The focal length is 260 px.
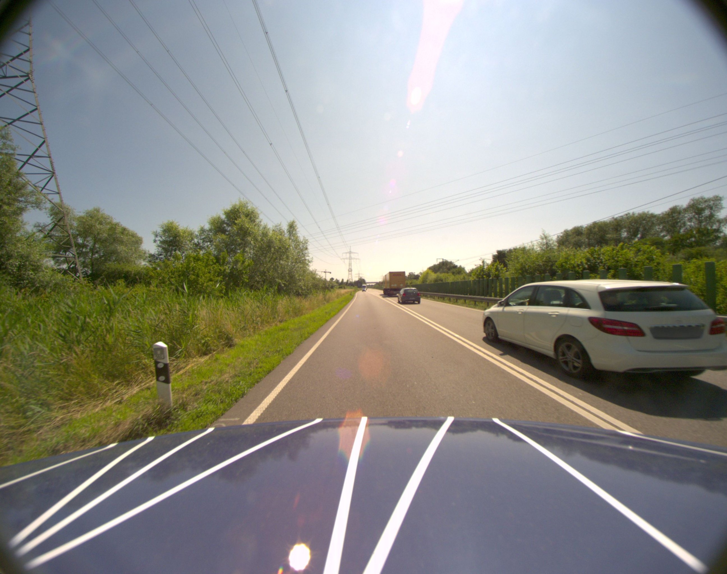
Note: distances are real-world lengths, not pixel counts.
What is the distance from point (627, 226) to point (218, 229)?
6786cm

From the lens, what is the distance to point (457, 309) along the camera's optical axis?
17.2 m

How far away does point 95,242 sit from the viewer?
3232 centimetres

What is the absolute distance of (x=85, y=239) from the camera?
31.4 m

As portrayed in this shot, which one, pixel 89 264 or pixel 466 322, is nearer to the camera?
pixel 466 322

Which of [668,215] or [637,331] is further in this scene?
[668,215]

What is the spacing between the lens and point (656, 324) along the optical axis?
2.97 meters

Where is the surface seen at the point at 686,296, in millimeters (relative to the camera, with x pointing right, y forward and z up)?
(3609, 2869, -70)

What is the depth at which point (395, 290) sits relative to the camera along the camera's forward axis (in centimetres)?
3929

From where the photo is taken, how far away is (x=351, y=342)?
7877mm

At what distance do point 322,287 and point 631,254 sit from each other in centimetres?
2247

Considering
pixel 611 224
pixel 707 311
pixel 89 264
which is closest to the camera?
pixel 707 311

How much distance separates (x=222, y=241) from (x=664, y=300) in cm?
1985

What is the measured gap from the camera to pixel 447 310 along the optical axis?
1690 centimetres

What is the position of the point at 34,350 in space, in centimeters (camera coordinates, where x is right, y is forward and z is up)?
(-469, 363, -86)

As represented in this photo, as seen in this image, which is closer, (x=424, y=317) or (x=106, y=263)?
(x=424, y=317)

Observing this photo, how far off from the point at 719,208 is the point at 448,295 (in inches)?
2026

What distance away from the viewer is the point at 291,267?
74.7ft

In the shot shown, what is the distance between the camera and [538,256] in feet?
56.3

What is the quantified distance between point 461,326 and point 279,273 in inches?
571

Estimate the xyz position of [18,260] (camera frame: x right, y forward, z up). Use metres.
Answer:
(-19.07, 14.05, 1.62)

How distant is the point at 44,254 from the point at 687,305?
1043 inches

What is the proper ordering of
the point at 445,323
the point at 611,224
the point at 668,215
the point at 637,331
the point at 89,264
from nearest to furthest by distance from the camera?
the point at 637,331
the point at 445,323
the point at 89,264
the point at 668,215
the point at 611,224
